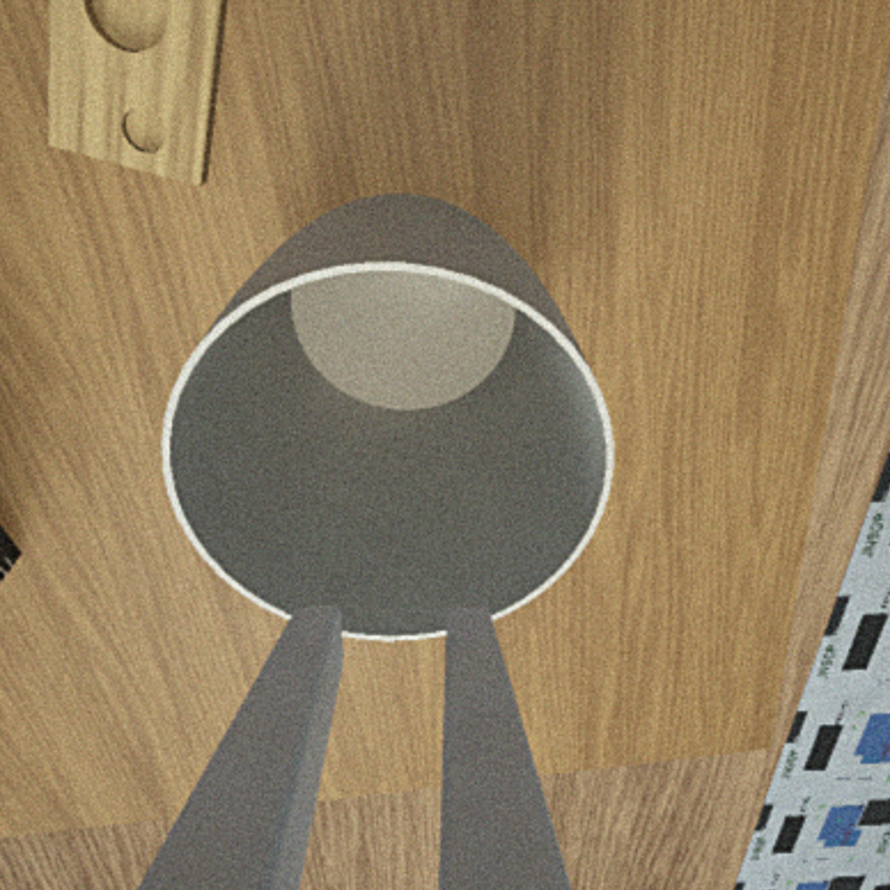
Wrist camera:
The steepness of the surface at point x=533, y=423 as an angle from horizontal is 84 deg.
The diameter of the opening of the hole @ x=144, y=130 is 1.2cm.
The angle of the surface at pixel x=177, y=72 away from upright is 90 deg.
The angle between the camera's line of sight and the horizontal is 59 deg.
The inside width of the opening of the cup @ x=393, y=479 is 9.1cm.
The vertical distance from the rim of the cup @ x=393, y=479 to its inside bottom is 9.9cm.
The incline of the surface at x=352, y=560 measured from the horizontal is 88 deg.
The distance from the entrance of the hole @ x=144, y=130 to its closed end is 0.3cm.
